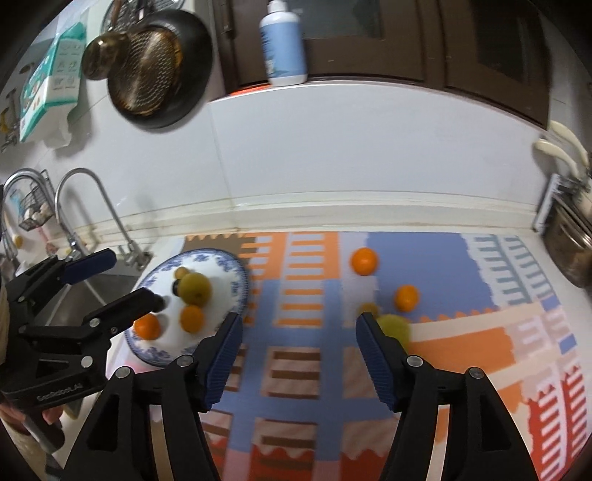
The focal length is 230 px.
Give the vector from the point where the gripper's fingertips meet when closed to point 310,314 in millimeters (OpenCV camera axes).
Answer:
(13, 38, 148)

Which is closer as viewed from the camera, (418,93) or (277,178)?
(418,93)

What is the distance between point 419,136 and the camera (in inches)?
11.58

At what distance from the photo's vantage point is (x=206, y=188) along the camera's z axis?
392mm

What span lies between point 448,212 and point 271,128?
34.9 cm

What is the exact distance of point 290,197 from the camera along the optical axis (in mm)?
396

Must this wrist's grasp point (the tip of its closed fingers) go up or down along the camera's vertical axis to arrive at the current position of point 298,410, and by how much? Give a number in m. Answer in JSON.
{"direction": "down", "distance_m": 0.119}

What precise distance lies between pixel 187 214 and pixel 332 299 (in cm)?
33.6

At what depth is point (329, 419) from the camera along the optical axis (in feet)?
0.588

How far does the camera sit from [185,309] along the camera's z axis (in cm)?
26.1

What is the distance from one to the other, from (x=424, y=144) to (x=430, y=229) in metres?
0.155

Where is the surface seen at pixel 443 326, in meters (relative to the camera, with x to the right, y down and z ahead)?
(0.180, 0.090, 0.236)

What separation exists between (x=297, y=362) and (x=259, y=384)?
50mm

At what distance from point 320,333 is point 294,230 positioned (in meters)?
0.205

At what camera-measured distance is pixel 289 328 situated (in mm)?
265

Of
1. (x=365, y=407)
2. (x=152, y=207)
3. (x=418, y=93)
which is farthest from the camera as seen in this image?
(x=152, y=207)

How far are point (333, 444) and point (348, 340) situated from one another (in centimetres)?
12.1

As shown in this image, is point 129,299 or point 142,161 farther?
point 142,161

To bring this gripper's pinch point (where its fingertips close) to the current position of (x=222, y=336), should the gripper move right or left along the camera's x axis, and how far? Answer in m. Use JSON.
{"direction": "left", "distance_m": 0.034}

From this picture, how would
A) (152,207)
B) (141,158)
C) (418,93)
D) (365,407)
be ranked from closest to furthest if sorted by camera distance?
(365,407)
(418,93)
(141,158)
(152,207)

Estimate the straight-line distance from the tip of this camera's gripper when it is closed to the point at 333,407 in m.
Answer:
0.134

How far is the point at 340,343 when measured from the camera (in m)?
0.243

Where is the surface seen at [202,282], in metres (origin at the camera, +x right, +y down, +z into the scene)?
(-0.129, 0.037, 0.282)

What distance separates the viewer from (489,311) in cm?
23.2

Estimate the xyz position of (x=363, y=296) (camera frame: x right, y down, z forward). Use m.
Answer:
(0.084, 0.055, 0.289)

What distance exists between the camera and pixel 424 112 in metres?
0.265

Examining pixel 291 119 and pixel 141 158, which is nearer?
pixel 291 119
